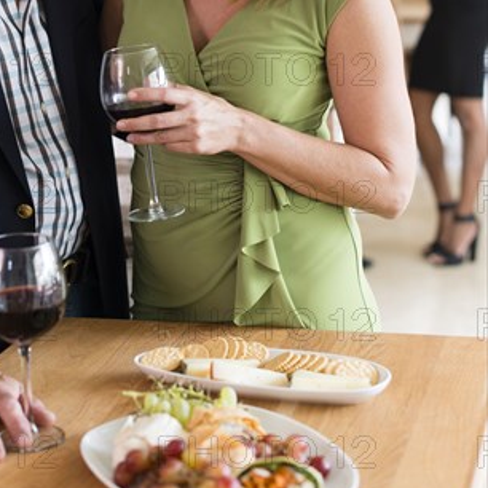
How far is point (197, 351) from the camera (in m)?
1.593
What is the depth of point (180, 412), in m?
1.345
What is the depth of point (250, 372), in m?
1.533
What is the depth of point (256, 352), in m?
1.607
